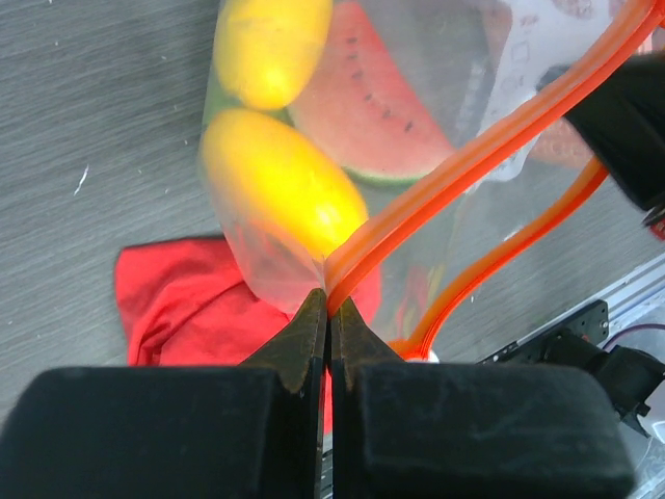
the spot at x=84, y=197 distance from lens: 314 millimetres.
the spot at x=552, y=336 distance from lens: 561 millimetres.
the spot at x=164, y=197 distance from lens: 335 millimetres.
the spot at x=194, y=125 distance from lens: 329 millimetres.
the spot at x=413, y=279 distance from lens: 453 millimetres.
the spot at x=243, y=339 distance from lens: 323 millimetres.
